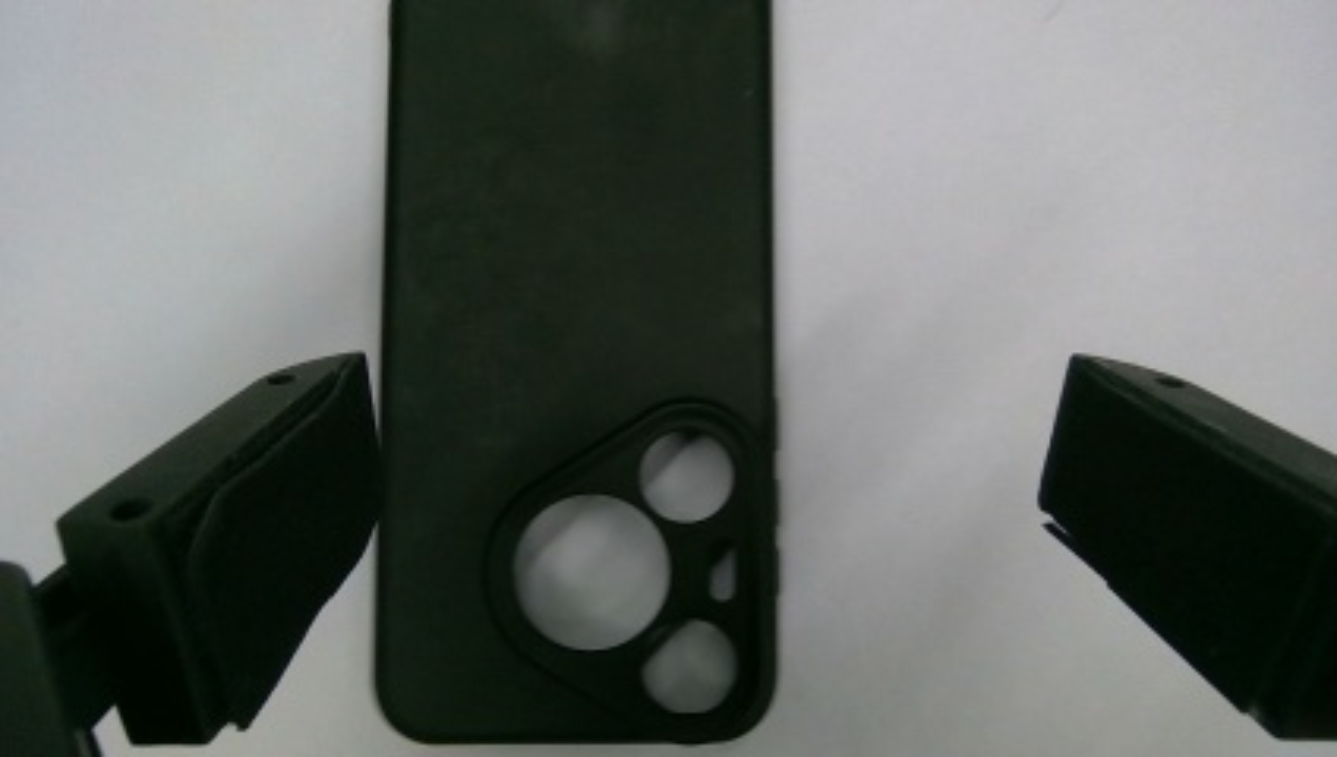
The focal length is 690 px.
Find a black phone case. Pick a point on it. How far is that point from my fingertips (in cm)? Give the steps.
Where the fingertips would meet: pixel (729, 391), depth: about 11.2 cm
Black phone case: pixel (578, 209), depth: about 13.4 cm
Forward = object depth - fingertip depth = 13.4 - 11.2 = 2.2 cm
Right of the fingertips: about -2.8 cm
Down from the fingertips: about -3.5 cm
Straight-line distance = sqrt(forward^2 + right^2 + down^2) = sqrt(2.2^2 + (-2.8)^2 + (-3.5)^2) = 5.0 cm
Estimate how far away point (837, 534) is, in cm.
14.1
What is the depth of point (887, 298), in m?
0.145
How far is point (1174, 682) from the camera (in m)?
0.142
